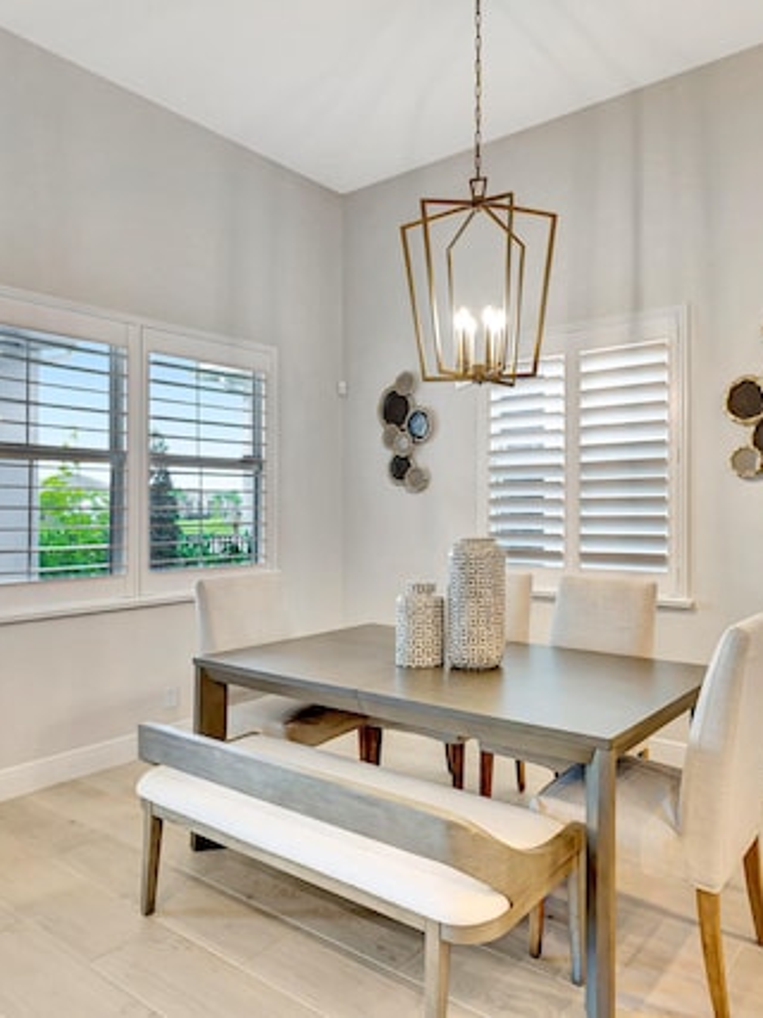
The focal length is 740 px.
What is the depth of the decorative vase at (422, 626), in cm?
253.5
